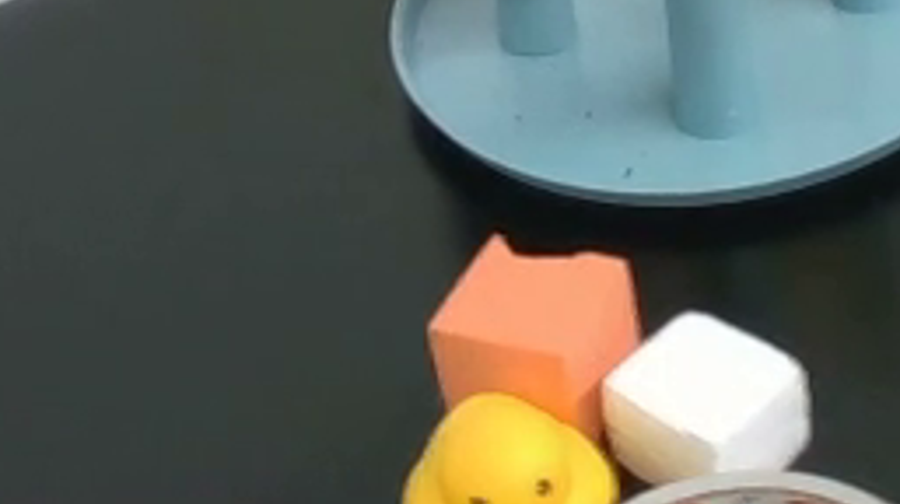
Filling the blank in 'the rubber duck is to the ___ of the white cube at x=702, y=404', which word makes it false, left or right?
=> right
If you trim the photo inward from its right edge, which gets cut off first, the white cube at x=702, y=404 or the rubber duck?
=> the white cube
